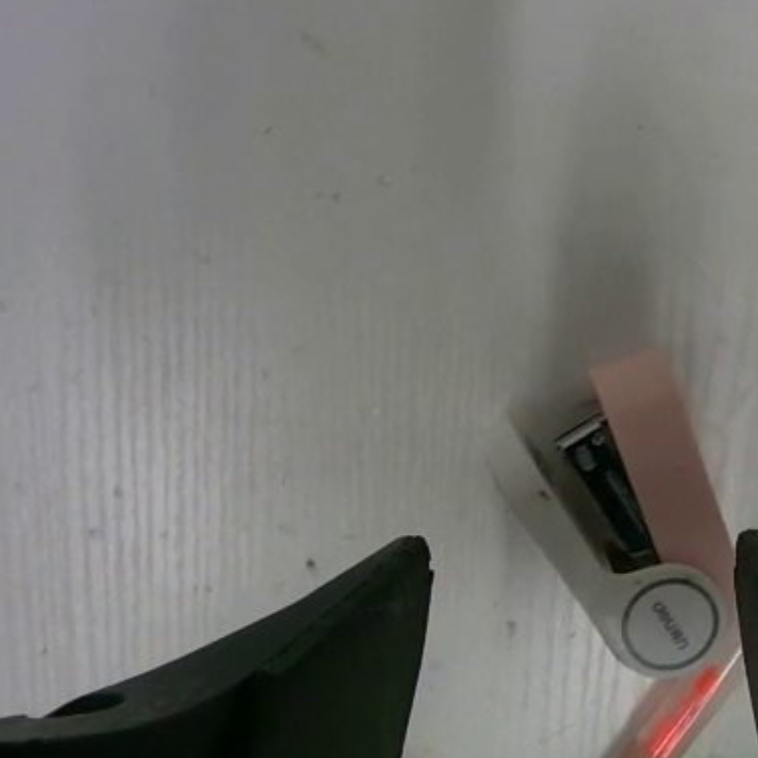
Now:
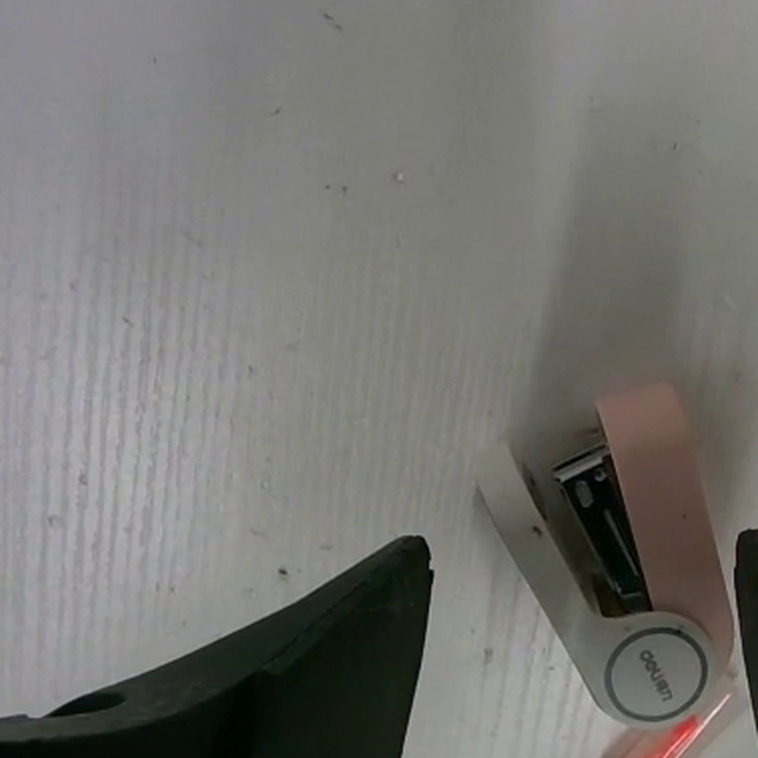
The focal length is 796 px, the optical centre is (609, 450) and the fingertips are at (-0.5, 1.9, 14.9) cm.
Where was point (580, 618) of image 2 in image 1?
[593, 576]
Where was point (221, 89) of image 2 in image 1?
[214, 114]
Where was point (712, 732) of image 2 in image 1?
[732, 683]
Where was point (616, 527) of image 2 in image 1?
[619, 487]
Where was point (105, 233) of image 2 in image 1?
[119, 258]
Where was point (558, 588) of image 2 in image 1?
[568, 549]
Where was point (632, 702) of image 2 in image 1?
[650, 653]
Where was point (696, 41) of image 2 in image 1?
[651, 26]
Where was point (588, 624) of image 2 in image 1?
[601, 581]
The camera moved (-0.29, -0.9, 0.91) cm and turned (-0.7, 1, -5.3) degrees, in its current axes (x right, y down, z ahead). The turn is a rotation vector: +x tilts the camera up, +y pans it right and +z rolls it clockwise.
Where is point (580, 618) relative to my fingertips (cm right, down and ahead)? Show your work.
In image 1: (593, 576)
Lens distortion: small
Without the rotation = (593, 576) rotated by (0.7, -1, 5.3) degrees = (568, 563)
Parallax in y = 563 - 618 = -55 px
Pixels from centre = 563 - 450 = 113 px
Depth = (focal length * move down - pixels from centre * move ahead) / parallax = (796 * (-0.9) - 113 * 0.91) / (-55) = (-716.4 - 102.83) / (-55) = -819.23 / (-55) = 14.9 cm
Right of the camera = (x - centre x) * depth / focal length = (580 - 609) * 14.9 / 796 = -0.5 cm
Down from the camera = (y - centre y) * depth / focal length = (618 - 450) * 14.9 / 796 = 3.1 cm
From the fingertips = (right, down, depth) - fingertips = (-0.5, 3.1, 14.9) - (-0.5, 1.9, 14.9) = (0.0, 1.2, 0.0) cm
Between the fingers? yes
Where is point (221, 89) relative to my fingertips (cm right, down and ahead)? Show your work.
In image 1: (214, 114)
Lens distortion: small
Without the rotation = (214, 114) rotated by (0.7, -1, 5.3) degrees = (228, 63)
Parallax in y = 63 - 89 = -26 px
Pixels from centre = 63 - 450 = -387 px
Depth = (focal length * move down - pixels from centre * move ahead) / parallax = (796 * (-0.9) - (-387) * 0.91) / (-26) = (-716.4 - (-352.17)) / (-26) = -364.23 / (-26) = 14.0 cm
Right of the camera: about -6.9 cm
Down from the camera: about -6.5 cm
From the fingertips = (right, down, depth) - fingertips = (-6.9, -6.5, 14.0) - (-0.5, 1.9, 14.9) = (-6.4, -8.4, -0.9) cm
Between the fingers? no
